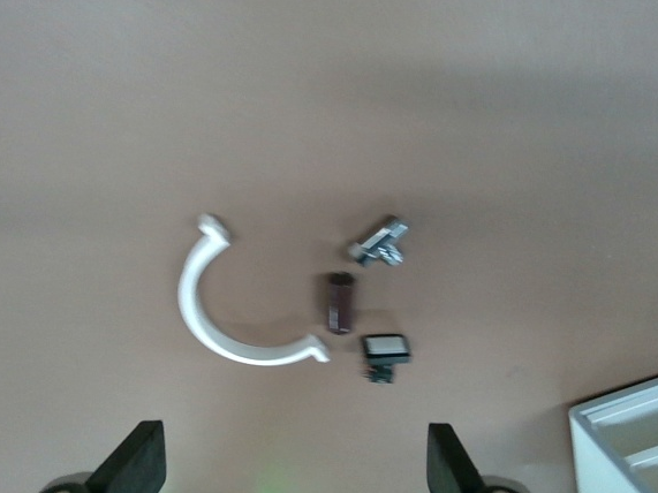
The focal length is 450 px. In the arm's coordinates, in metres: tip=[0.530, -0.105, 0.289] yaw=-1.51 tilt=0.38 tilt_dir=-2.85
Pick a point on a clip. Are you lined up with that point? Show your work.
Clip: at (208, 332)
Where the gripper would land: (283, 208)
Offset right in the image ≈ -0.087 m
Offset up in the image ≈ -0.129 m
Image right, in the arm's axes = (cos(yaw), sin(yaw)) = (cos(-1.51), sin(-1.51)) = (0.061, -0.998)
Image up, in the arm's axes = (-sin(yaw), cos(yaw)) = (0.998, 0.061)
Move = offset right × image right + offset up × image up = -0.087 × (0.061, -0.998) + (-0.129) × (0.998, 0.061) = (-0.134, 0.079) m
Goal = tip + move = (0.530, -0.105) + (-0.134, 0.079) = (0.396, -0.026) m
Distance to move = √((-0.134)² + 0.079²) = 0.156 m
Lined up (within 0.02 m)? 0.156 ≥ 0.02, so no
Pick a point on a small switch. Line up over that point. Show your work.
Small switch: at (387, 350)
Where the gripper would land: (283, 208)
Offset right in the image ≈ 0.105 m
Offset up in the image ≈ -0.163 m
Image right, in the arm's axes = (cos(yaw), sin(yaw)) = (cos(-1.51), sin(-1.51)) = (0.061, -0.998)
Image up, in the arm's axes = (-sin(yaw), cos(yaw)) = (0.998, 0.061)
Move = offset right × image right + offset up × image up = 0.105 × (0.061, -0.998) + (-0.163) × (0.998, 0.061) = (-0.156, -0.115) m
Goal = tip + move = (0.530, -0.105) + (-0.156, -0.115) = (0.374, -0.220) m
Distance to move = √((-0.156)² + (-0.115)²) = 0.194 m
Lined up to begin with (within 0.02 m)? 0.194 ≥ 0.02, so no
